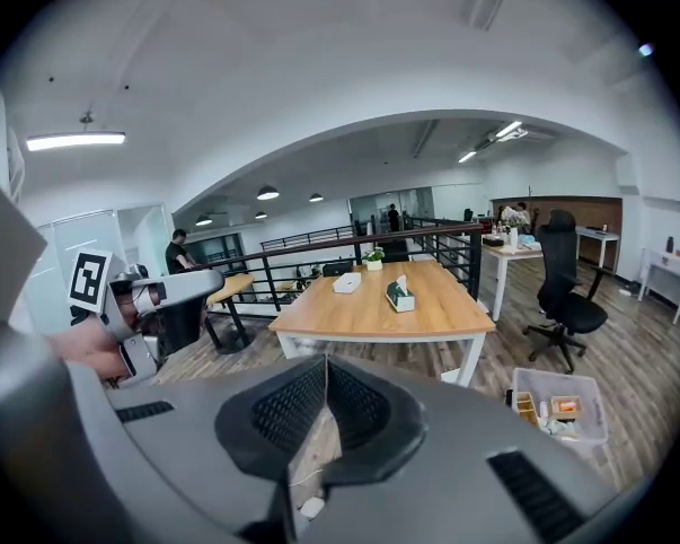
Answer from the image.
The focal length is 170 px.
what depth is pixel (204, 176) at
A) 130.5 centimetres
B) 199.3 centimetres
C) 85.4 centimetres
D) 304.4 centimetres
B) 199.3 centimetres
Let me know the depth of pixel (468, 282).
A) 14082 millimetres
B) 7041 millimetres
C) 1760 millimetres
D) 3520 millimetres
C) 1760 millimetres
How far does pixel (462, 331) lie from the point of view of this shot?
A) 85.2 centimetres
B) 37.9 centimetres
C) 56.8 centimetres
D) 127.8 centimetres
C) 56.8 centimetres
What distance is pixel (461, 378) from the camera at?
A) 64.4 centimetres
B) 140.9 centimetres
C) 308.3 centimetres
A) 64.4 centimetres
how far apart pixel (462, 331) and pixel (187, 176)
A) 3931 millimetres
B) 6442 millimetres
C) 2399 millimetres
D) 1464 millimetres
A) 3931 millimetres
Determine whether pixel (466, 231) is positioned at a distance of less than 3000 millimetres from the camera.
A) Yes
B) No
A) Yes
